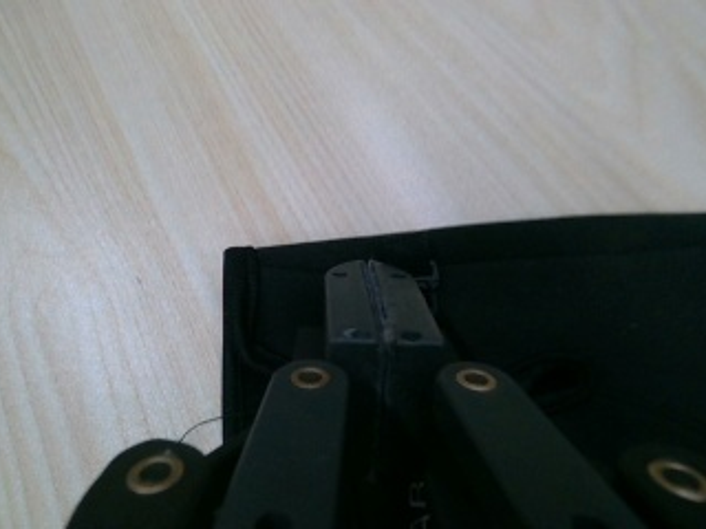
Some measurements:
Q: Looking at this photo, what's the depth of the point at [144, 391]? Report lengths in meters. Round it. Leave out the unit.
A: 0.11
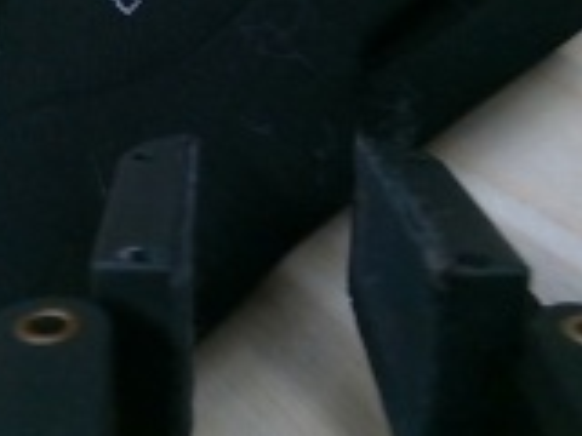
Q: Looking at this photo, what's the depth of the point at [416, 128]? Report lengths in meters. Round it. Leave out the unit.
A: 0.13
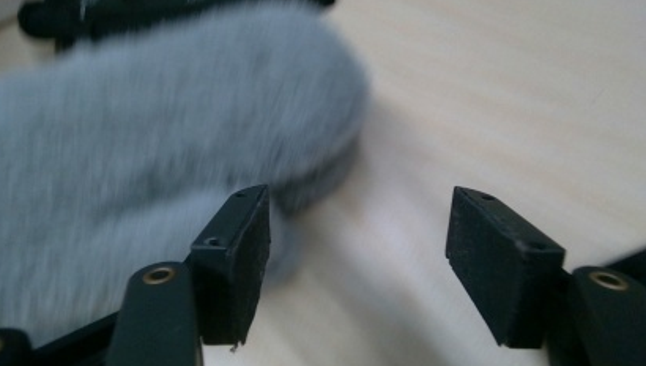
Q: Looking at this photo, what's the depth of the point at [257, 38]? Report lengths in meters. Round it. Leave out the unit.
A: 0.15
